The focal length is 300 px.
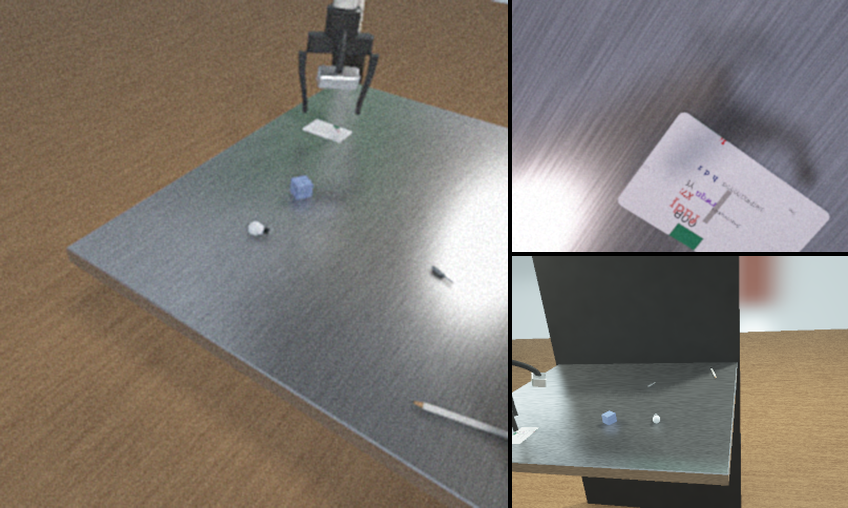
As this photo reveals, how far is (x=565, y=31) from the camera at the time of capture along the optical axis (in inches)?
5.28

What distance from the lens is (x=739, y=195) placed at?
13.8 centimetres

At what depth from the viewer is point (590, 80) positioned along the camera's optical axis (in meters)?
0.14

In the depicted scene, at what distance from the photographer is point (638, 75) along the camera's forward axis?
13.4cm

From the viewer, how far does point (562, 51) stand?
0.14m

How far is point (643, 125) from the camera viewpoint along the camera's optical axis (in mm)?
139

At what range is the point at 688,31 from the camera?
125mm

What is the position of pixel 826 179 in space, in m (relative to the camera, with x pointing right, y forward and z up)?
(0.068, 0.130, -0.025)

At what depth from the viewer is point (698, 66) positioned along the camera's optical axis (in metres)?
0.13

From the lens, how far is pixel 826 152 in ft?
0.42
